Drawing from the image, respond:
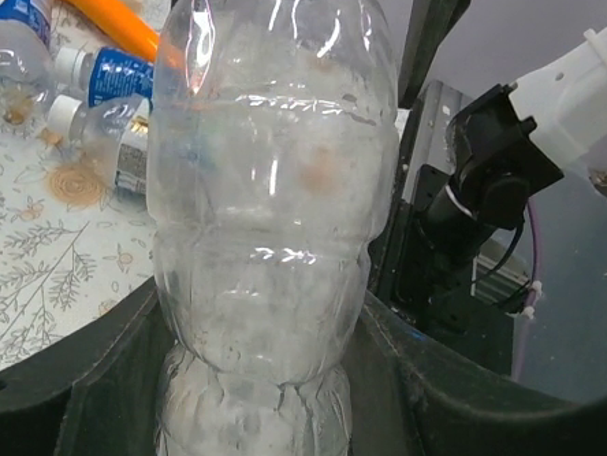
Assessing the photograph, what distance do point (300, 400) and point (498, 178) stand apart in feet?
1.17

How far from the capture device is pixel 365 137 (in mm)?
105

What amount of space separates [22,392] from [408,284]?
422mm

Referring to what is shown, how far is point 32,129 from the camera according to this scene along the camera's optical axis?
16.68 inches

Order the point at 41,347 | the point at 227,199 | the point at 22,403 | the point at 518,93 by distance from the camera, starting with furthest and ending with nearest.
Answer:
the point at 518,93 > the point at 41,347 > the point at 227,199 > the point at 22,403

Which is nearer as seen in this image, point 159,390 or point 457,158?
point 159,390

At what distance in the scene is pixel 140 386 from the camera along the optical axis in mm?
101

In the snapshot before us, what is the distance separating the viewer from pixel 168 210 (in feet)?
0.34

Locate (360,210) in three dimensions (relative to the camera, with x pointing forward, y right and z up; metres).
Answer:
(0.106, 0.011, 0.003)

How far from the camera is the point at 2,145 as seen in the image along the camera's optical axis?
402 millimetres

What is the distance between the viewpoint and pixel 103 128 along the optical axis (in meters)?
0.38

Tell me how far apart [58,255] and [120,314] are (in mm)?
286

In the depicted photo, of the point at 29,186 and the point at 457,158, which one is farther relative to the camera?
the point at 457,158

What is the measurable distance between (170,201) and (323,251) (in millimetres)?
31

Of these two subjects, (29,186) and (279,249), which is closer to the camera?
(279,249)

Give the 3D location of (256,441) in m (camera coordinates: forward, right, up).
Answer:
(0.100, -0.009, -0.040)

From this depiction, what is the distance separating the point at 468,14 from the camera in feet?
2.20

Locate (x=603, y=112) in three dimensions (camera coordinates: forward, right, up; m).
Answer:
(0.390, 0.210, 0.081)

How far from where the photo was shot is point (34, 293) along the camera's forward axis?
1.110 ft

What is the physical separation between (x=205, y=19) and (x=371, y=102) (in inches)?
1.43

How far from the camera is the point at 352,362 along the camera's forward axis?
4.72 inches

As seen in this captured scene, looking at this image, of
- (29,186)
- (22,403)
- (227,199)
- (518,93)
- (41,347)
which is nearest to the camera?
(22,403)
